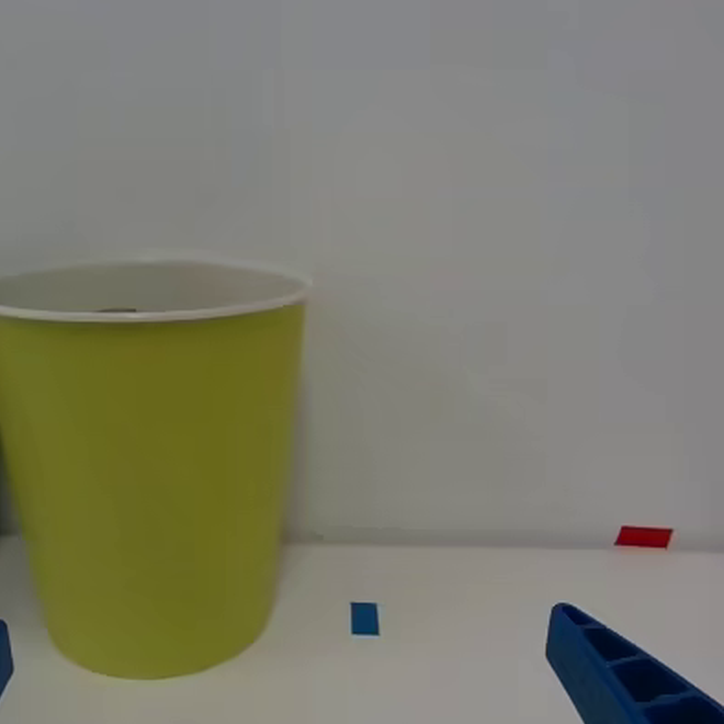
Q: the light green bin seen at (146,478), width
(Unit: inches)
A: About 7 inches, judging by the image.
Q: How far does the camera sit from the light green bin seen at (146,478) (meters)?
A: Its depth is about 0.38 meters.
